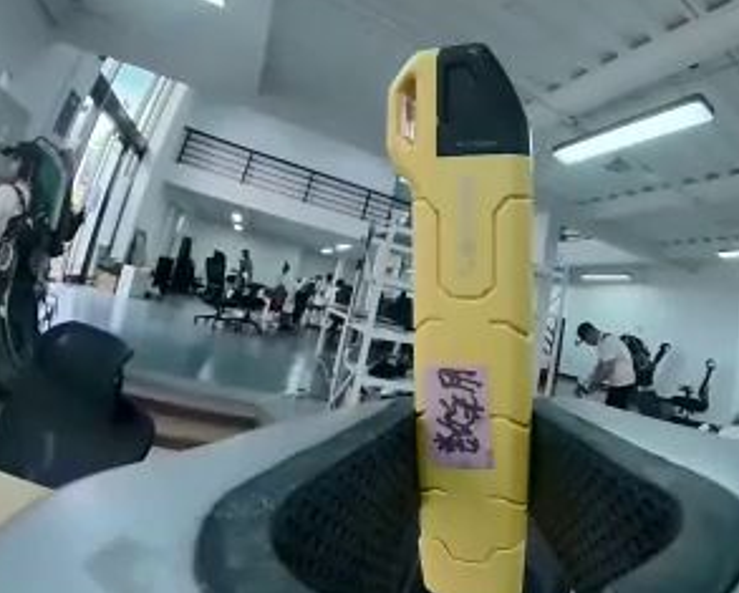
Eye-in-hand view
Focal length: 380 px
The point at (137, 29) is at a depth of 2.70 m.
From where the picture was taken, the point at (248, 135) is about 4.79 m away.
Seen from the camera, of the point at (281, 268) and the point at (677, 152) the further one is the point at (281, 268).
